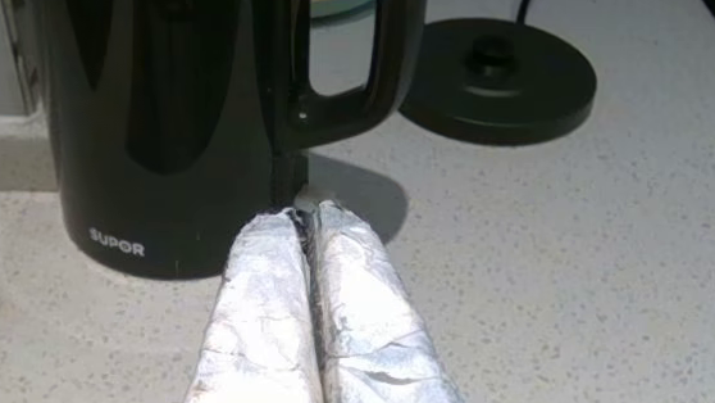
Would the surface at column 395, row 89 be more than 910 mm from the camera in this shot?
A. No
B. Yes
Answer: A.
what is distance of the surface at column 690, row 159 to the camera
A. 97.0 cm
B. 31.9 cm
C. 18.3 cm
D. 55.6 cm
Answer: D.
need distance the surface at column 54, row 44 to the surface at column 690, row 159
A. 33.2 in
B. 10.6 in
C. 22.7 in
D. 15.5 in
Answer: D.
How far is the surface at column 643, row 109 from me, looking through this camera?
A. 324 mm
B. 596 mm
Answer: B.
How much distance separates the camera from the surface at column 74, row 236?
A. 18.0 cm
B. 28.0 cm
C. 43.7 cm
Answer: C.
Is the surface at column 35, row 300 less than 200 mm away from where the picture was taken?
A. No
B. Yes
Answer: A.
